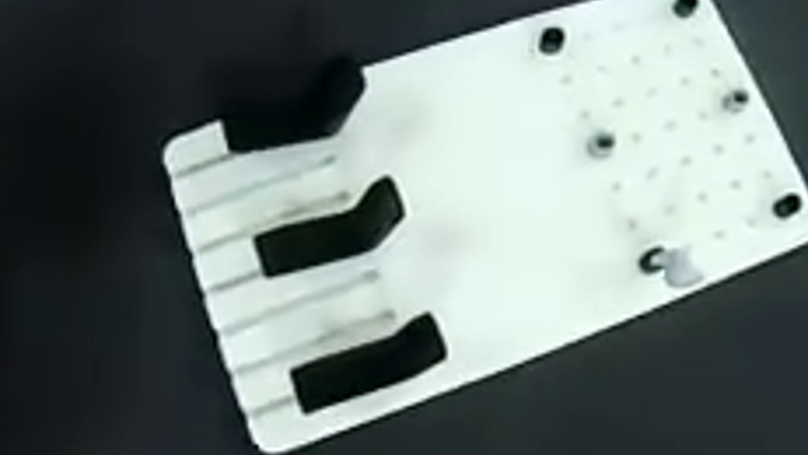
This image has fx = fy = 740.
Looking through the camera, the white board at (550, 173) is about 34 centimeters away.
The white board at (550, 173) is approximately 16 centimeters in width.
